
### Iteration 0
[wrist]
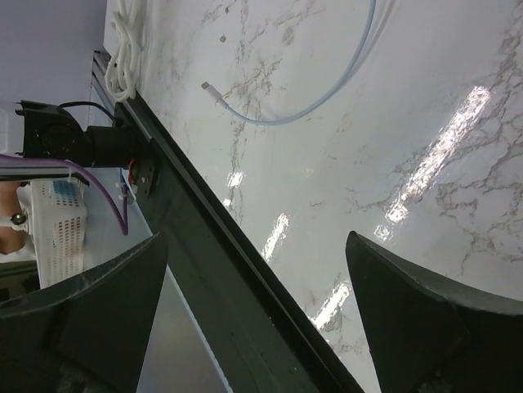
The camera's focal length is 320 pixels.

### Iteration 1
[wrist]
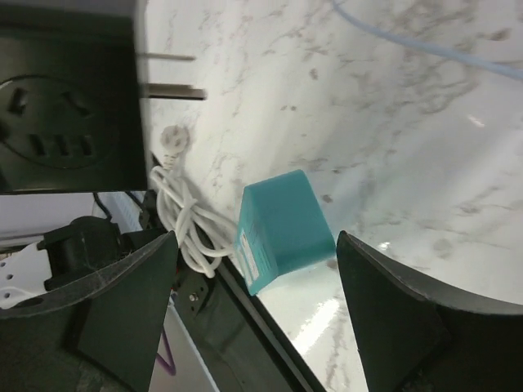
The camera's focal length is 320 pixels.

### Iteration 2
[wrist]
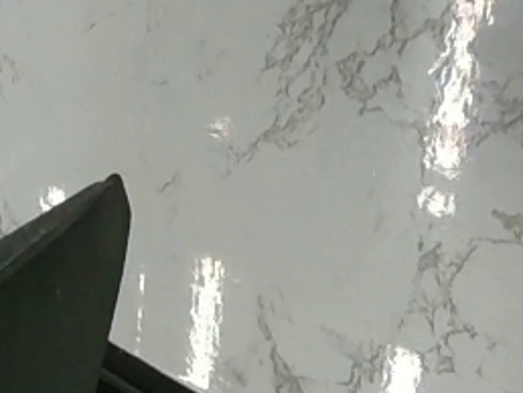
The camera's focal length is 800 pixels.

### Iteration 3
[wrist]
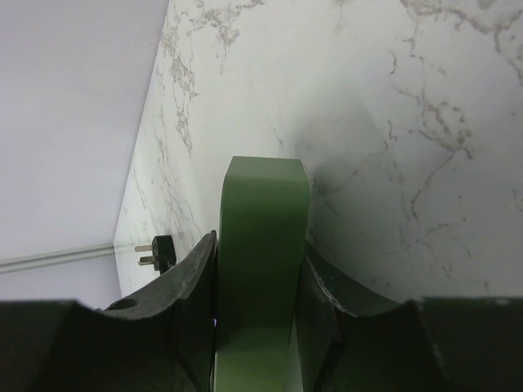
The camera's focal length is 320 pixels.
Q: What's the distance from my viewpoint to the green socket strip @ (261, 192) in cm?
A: 10.2
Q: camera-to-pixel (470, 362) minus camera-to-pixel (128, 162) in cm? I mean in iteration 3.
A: -50.8
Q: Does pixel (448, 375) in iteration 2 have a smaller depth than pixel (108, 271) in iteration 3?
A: Yes.
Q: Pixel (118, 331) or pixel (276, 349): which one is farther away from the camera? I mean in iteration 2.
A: pixel (118, 331)
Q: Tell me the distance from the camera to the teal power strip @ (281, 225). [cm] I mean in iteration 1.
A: 15.9
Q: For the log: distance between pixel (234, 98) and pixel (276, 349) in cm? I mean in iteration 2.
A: 8.7
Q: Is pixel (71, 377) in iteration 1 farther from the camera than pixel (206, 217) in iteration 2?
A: No.
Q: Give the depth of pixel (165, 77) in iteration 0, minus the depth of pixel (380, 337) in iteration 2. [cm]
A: 16.6
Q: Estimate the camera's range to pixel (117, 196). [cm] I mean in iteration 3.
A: 64.6
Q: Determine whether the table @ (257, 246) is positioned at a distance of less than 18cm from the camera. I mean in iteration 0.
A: No.
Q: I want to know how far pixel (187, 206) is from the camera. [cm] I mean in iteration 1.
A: 38.2
